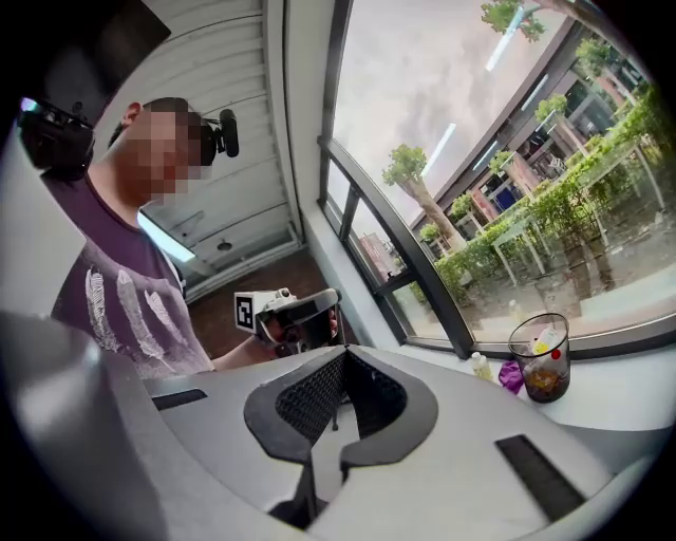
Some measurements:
[request] How far is the point at column 274, row 212 to the point at column 268, row 339 in meters? Digits only.
[reply] 2.25
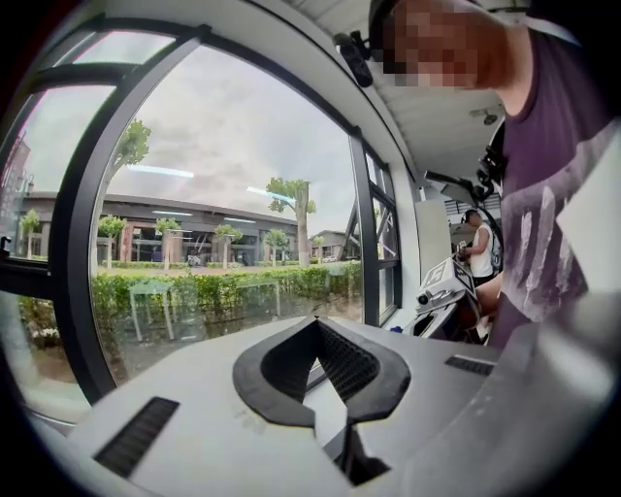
[request] How far is the point at column 308, row 254 to the point at column 403, row 267 in meters? Digits only.
[reply] 1.51
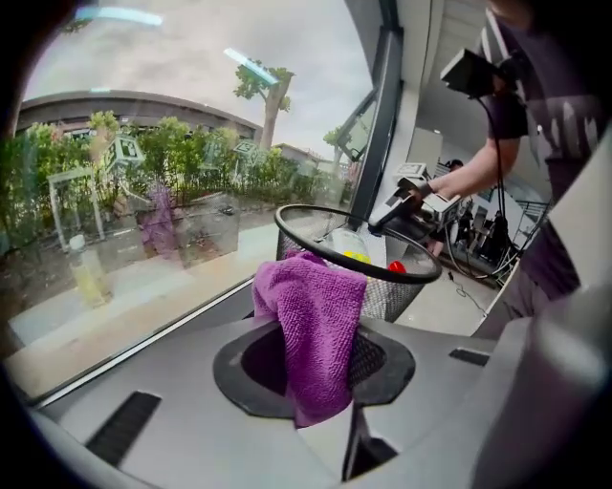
[request] How far is the point at column 388, row 188 to the point at column 421, row 192 in meters? Digits only.
[reply] 1.82
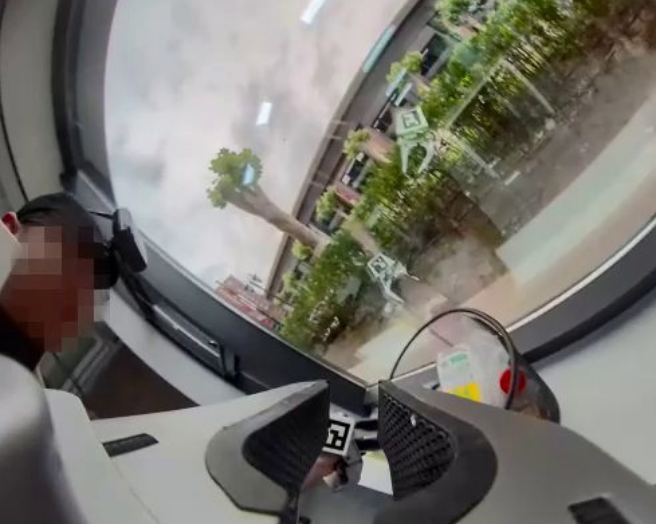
[request] How far is the point at column 199, row 358 to the point at column 346, row 471 in meters? Digits only.
[reply] 1.37
